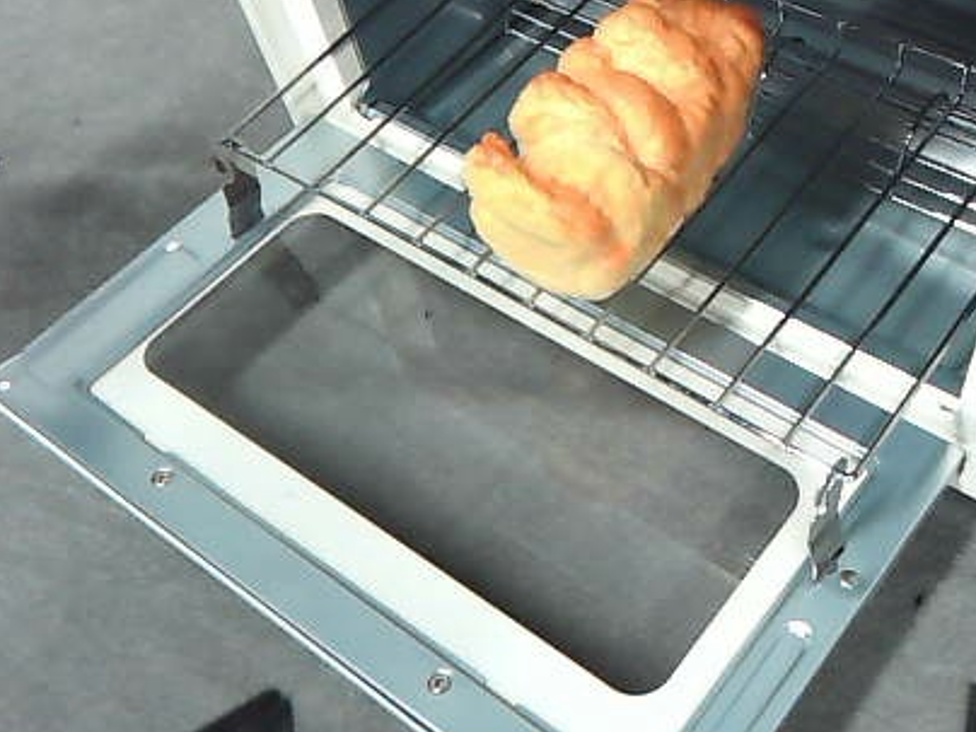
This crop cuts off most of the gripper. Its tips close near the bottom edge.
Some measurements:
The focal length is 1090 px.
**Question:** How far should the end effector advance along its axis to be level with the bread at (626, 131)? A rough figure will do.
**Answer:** 9 in.

